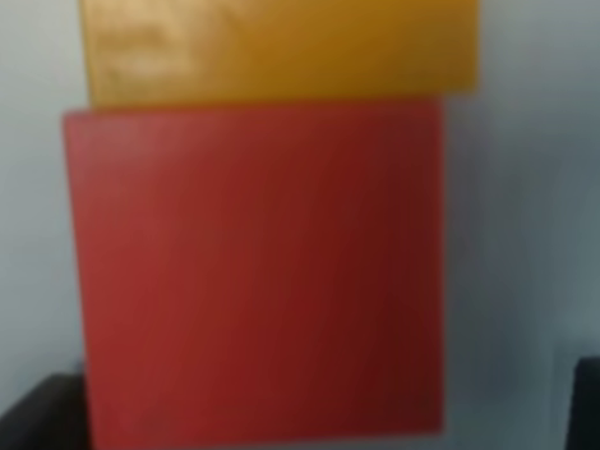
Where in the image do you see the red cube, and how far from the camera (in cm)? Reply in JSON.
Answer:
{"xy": [259, 279], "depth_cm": 9.0}

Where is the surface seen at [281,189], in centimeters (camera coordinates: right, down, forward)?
(-0.2, -0.4, 8.8)

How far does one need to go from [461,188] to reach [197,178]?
51 mm

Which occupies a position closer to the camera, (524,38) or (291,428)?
(291,428)

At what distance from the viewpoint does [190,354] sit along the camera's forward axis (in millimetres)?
92

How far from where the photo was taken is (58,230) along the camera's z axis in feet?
0.394

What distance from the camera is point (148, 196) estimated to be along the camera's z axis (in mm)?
87

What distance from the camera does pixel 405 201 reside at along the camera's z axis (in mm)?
89

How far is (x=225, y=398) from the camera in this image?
0.306 feet

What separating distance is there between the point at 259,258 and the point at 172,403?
2.1cm

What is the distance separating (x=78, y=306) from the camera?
12.3 centimetres

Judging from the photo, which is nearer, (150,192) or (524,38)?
(150,192)

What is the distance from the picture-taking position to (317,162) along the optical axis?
0.087m

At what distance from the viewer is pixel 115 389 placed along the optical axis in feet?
0.306

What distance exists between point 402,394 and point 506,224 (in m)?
0.041

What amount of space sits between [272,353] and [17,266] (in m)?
0.050

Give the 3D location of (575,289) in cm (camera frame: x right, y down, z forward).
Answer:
(4.5, 1.0, 12.7)
